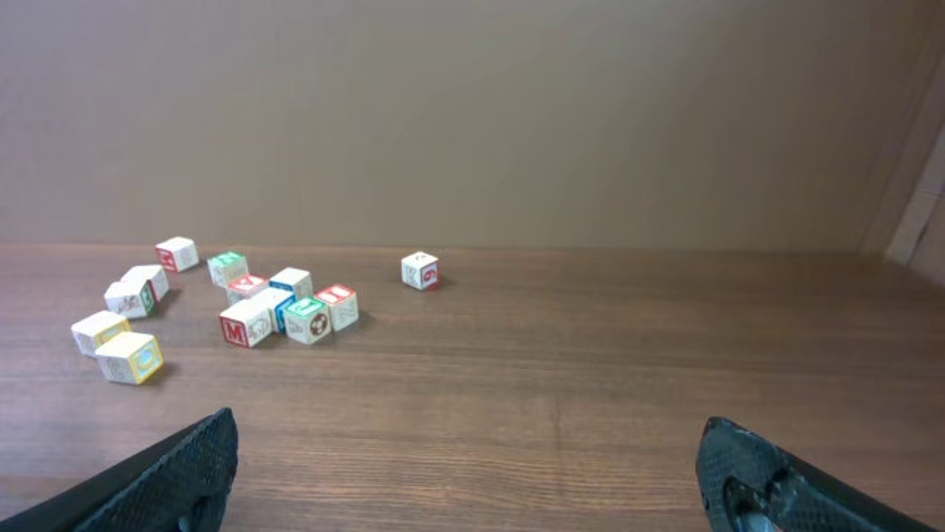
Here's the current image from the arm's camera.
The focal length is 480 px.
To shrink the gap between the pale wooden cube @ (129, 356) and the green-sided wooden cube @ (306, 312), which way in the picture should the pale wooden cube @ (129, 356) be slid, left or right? Right.
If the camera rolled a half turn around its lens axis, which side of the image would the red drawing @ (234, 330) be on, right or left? Right.
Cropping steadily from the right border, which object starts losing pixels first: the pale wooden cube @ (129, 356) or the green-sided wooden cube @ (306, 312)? The green-sided wooden cube.
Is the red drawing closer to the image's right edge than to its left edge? No.
